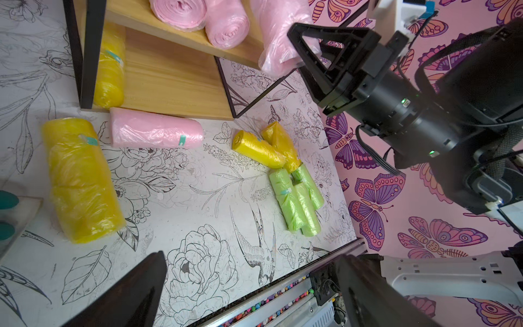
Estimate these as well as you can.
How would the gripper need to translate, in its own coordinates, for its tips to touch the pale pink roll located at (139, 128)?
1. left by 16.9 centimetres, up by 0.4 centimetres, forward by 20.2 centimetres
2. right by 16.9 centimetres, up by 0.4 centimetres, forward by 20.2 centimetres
1
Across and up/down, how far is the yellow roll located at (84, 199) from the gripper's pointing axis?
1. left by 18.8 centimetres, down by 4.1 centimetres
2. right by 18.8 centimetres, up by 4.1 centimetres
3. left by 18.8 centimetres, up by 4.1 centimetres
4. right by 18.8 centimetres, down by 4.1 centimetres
1
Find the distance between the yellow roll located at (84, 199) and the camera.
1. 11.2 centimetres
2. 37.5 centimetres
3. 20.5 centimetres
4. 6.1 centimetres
3
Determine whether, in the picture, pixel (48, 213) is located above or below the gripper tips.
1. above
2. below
1
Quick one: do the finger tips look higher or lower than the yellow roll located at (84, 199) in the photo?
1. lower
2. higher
1
